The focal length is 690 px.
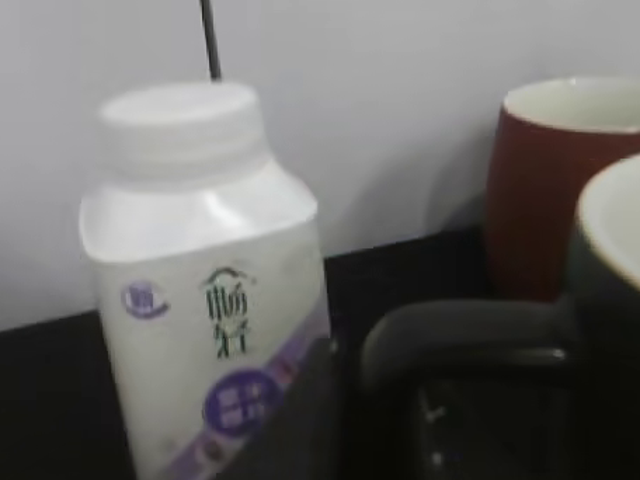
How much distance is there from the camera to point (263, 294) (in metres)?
0.16

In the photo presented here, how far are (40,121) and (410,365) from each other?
9.25 inches

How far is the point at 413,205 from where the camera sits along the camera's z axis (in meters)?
0.35

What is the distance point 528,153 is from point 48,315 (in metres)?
0.21

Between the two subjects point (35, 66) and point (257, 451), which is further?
point (35, 66)

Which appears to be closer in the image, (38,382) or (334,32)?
(38,382)

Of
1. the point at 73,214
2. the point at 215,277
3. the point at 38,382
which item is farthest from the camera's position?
the point at 73,214

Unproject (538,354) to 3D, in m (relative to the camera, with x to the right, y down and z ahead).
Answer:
(0.029, 0.015, 0.092)

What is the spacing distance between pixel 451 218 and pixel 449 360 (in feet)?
0.89

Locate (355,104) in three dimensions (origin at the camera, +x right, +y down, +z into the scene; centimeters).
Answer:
(1.7, -6.3, 31.9)

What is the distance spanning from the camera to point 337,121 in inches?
12.56

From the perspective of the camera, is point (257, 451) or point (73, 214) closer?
point (257, 451)

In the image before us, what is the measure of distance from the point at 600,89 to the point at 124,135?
232mm

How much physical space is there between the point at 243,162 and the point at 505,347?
9.1 centimetres

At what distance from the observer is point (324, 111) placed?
31.5 centimetres

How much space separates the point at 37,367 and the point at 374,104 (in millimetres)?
181

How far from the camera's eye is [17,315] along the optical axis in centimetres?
30.6

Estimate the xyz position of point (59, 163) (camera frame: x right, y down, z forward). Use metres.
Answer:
(-0.107, -0.032, 0.290)

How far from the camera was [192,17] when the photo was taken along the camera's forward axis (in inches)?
11.17

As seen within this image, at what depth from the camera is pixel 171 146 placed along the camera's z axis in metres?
0.16

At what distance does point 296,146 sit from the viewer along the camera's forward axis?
12.49 inches

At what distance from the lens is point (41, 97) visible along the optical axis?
279 millimetres

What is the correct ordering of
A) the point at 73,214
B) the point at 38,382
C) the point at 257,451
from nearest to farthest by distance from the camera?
1. the point at 257,451
2. the point at 38,382
3. the point at 73,214
